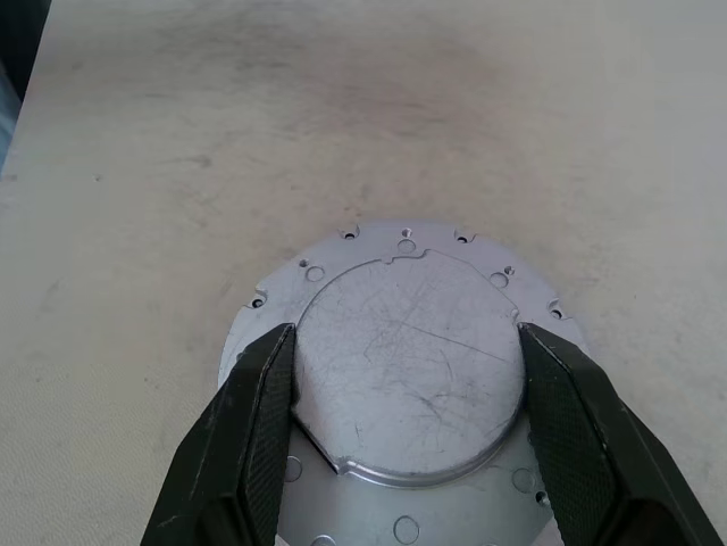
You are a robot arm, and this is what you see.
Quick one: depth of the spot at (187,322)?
Estimated at 6 inches.

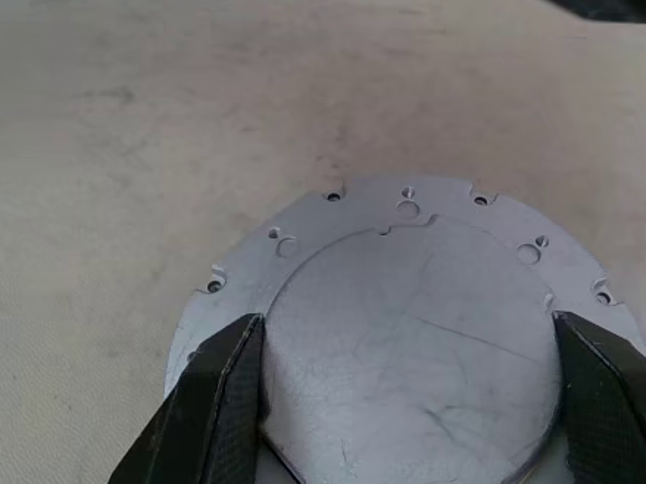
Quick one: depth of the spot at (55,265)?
Estimated at 6 inches.

